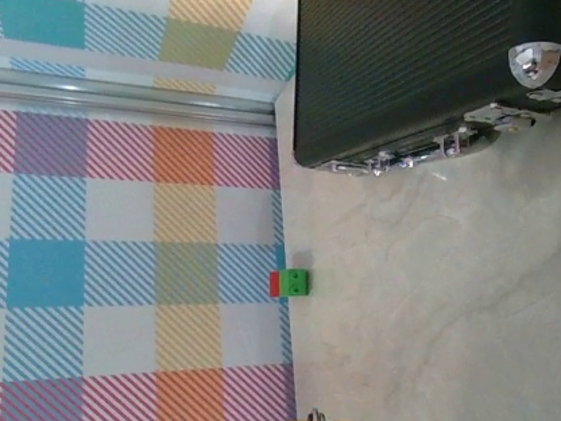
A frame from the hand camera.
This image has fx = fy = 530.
I need to know: is the table seen at 483,320 over 70 cm from the camera? (yes/no)
Answer:
No.
depth from camera for the spot at 186,181
Give it in cm. Use a full sentence.
Answer:
From the viewpoint of this photo, the spot at 186,181 is 78.0 cm away.
Which one's further back, the spot at 290,275 or the black case seen at 456,23? Use a full sentence.
Answer:
Checking the spot at 290,275 against the black case seen at 456,23, the farther from the camera turns out to be the spot at 290,275.
100 cm — is the spot at 104,418 closer than that to the camera? (yes/no)
Answer:
Yes.
